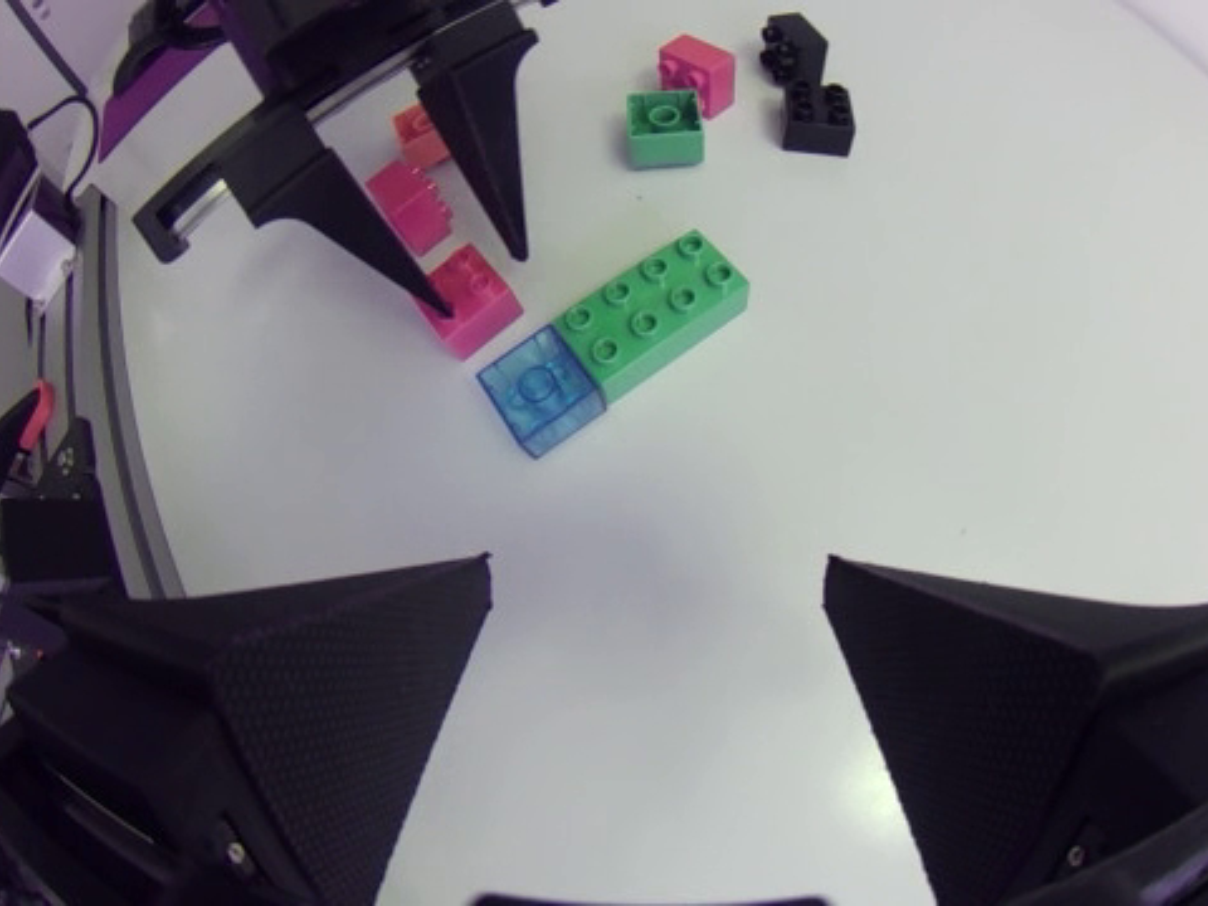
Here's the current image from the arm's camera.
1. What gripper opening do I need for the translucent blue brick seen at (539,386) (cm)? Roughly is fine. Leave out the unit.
3
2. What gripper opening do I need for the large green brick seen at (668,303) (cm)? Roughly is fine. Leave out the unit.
4
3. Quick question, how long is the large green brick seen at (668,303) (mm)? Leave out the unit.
61
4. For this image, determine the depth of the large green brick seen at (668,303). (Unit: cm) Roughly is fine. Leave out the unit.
19
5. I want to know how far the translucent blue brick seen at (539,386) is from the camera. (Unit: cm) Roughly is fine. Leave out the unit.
18
